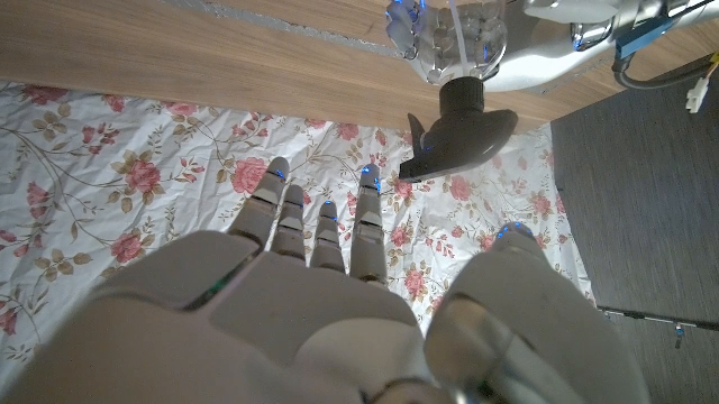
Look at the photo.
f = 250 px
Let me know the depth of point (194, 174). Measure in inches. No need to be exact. ~21 in
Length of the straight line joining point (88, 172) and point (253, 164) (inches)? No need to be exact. ~11 in
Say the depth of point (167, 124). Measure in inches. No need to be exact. ~20 in
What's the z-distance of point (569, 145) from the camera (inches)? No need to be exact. ~68 in
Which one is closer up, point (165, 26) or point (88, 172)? point (165, 26)
